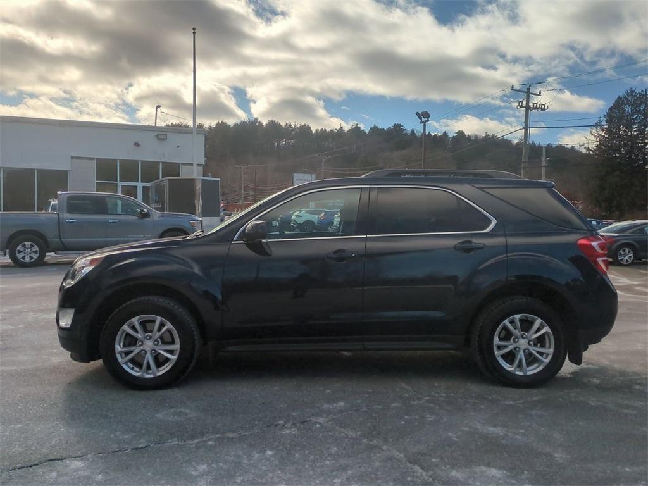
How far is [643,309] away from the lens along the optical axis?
809 cm

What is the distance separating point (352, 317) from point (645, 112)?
64.3m

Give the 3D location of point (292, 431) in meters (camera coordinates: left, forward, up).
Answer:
(0.21, 3.44, -1.27)

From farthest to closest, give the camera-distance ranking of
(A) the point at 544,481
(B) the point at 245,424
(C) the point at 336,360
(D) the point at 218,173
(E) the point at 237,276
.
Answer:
(D) the point at 218,173 > (C) the point at 336,360 > (E) the point at 237,276 > (B) the point at 245,424 > (A) the point at 544,481

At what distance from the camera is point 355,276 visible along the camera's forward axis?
421 centimetres

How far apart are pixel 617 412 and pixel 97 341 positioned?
13.6ft

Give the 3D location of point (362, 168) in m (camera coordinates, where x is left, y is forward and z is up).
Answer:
(-3.88, 51.81, 7.59)

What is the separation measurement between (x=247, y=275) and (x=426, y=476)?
6.72 ft

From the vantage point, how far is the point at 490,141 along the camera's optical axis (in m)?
51.0

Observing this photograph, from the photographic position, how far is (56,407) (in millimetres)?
3803

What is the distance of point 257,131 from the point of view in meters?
69.3

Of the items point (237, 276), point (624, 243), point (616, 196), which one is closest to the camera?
point (237, 276)

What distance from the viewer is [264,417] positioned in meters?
3.65

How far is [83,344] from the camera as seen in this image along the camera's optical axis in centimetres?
415

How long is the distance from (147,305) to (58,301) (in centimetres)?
82

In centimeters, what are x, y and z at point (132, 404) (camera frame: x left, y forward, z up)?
(145, 389, -122)

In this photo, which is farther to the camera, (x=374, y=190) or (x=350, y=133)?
(x=350, y=133)

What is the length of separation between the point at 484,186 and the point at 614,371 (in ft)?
7.31

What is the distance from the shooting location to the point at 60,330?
13.9 feet

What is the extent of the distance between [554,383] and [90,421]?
12.4 feet

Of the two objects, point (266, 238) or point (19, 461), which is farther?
point (266, 238)

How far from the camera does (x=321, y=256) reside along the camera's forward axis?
13.8ft

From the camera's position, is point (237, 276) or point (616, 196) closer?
point (237, 276)
